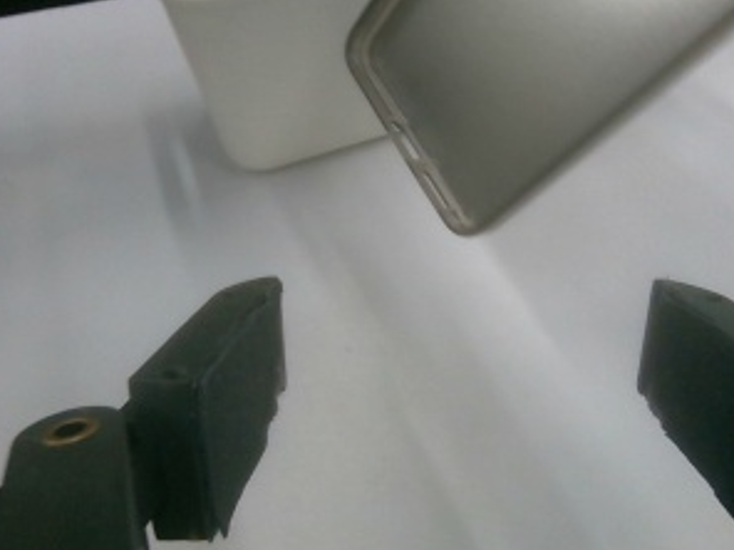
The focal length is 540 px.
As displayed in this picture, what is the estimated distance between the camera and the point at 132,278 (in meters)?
0.246

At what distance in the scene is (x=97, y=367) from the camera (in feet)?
0.724

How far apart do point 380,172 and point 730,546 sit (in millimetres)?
210

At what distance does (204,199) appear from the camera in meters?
0.272

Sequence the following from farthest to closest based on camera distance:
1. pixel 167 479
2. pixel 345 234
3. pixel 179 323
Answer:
1. pixel 345 234
2. pixel 179 323
3. pixel 167 479

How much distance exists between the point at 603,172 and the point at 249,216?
0.178 m

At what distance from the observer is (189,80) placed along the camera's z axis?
1.100ft

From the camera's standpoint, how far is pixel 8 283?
0.250 metres

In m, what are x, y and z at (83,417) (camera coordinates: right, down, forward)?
(-0.035, 0.018, 0.069)

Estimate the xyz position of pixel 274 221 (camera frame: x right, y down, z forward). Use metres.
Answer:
(-0.043, -0.025, 0.261)

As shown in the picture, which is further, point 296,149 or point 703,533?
point 296,149

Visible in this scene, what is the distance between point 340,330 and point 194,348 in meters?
0.147

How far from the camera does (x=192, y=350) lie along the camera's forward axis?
0.248ft

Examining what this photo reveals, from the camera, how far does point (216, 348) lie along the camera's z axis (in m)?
0.076

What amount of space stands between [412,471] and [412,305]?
6.9 centimetres

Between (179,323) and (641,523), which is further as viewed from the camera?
(179,323)

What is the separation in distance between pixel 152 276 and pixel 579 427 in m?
0.188

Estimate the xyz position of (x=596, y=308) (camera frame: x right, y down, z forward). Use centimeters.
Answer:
(9.6, 1.4, 21.7)

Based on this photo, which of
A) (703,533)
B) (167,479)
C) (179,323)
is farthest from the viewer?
(179,323)

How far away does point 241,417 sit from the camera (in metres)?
0.081

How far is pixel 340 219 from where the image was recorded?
258 mm

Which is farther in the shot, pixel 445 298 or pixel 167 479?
pixel 445 298

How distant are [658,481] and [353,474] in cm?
10.4
